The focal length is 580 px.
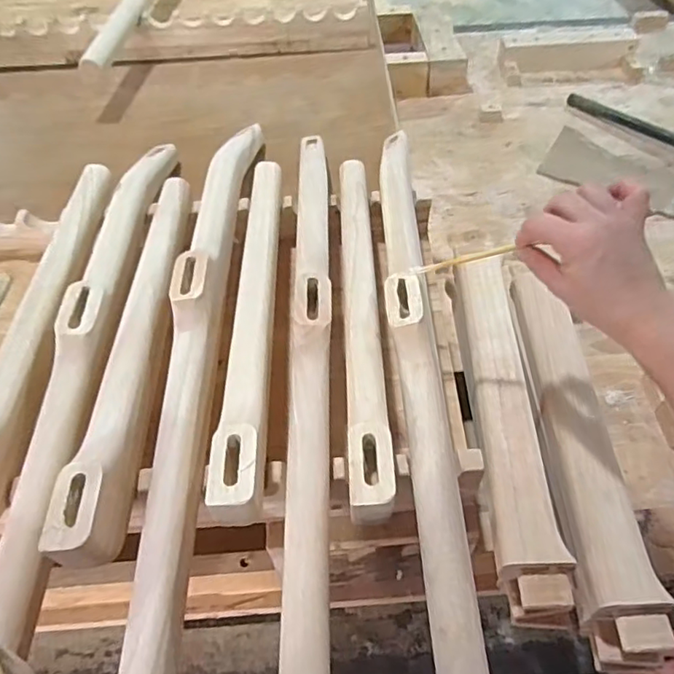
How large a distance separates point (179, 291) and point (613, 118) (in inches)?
36.94

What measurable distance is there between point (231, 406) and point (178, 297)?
0.121m

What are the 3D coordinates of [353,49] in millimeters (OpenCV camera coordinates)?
(29, -484, 989)

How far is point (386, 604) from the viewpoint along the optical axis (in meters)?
0.591

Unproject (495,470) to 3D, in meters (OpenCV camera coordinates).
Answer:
(0.139, 0.117, 0.501)

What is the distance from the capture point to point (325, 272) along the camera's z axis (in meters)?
0.537

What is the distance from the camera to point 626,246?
42.0cm

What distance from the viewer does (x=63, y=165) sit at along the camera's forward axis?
33.20 inches

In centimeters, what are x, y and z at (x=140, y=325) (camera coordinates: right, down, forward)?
(-17.2, -1.0, 52.2)

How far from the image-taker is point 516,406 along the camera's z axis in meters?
0.536

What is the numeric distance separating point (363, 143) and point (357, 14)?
278 millimetres

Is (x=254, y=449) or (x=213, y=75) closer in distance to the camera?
(x=254, y=449)

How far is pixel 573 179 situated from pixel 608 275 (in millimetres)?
672

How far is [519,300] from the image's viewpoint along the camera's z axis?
639mm

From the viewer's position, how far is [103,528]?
408 millimetres

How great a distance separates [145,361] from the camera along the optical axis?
1.656 ft

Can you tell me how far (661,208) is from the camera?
943mm

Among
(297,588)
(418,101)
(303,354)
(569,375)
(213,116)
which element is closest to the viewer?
(297,588)

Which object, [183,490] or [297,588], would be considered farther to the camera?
[183,490]

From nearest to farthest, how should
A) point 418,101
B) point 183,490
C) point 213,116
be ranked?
point 183,490 → point 213,116 → point 418,101

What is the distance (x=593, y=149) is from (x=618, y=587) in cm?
80.4

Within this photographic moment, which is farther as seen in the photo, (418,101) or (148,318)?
(418,101)

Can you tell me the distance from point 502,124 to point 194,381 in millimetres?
870
